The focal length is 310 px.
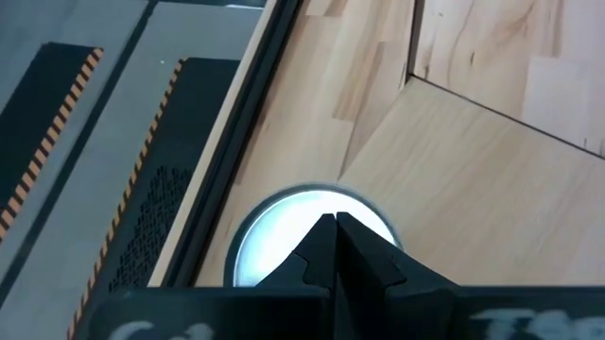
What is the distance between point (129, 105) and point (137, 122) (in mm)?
124

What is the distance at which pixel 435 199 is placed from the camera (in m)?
0.198

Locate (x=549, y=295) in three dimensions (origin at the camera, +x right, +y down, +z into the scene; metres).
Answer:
(0.028, 0.014, 0.035)

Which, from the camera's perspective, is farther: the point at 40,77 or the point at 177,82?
the point at 40,77

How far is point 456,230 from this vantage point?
0.188m

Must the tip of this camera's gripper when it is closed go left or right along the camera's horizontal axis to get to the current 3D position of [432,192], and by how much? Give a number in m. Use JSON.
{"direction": "right", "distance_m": 0.073}

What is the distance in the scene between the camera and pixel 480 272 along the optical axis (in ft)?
0.582

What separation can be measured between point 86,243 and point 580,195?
162.2 cm

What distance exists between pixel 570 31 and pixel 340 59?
0.194 m

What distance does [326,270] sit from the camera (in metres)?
0.064

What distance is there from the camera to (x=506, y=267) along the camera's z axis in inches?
6.89

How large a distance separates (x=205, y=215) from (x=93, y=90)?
173.5cm

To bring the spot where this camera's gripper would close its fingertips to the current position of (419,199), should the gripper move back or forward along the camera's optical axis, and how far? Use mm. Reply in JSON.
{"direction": "forward", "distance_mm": 91}

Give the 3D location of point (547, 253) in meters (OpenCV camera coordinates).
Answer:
(0.138, 0.046, 0.172)

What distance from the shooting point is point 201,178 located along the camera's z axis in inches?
10.82

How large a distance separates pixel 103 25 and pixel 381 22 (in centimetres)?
199.7

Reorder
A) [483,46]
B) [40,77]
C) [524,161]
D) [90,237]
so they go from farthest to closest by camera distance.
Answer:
[40,77], [90,237], [483,46], [524,161]

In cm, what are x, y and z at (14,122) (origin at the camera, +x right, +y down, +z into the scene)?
(-158.7, -27.6, 165.4)

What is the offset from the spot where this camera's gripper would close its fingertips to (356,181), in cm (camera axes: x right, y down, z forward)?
(2.6, -1.3, 10.5)

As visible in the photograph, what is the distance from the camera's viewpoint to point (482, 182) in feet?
0.633

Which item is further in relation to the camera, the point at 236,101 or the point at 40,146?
the point at 40,146

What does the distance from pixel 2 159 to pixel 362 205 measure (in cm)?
218.5

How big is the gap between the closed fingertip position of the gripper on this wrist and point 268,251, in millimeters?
26

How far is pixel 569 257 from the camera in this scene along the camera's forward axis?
169 millimetres

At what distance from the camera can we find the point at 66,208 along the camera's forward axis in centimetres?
139.5

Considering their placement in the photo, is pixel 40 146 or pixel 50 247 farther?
pixel 40 146

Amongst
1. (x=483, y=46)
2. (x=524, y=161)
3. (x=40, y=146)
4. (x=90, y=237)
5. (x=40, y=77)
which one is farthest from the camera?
(x=40, y=77)
